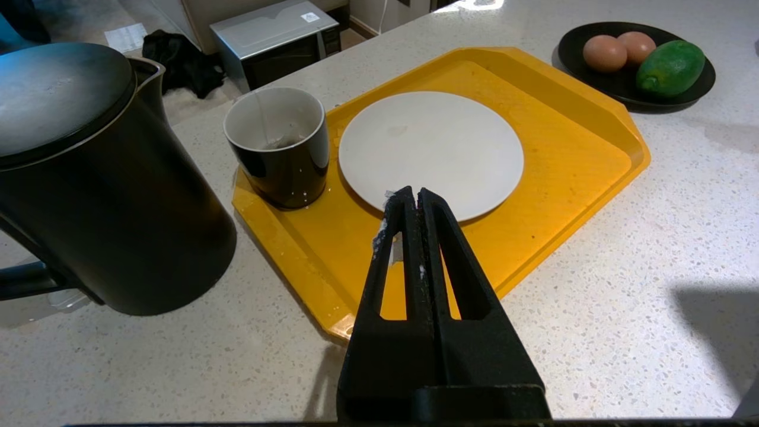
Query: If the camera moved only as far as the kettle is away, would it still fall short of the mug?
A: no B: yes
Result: B
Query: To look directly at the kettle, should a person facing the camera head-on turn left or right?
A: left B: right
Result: B
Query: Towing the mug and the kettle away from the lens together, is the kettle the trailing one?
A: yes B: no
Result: A
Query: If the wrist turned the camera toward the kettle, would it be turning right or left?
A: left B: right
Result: A
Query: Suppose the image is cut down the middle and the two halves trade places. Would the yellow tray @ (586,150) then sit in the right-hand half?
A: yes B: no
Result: B
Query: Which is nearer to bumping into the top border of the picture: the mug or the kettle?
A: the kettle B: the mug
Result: B
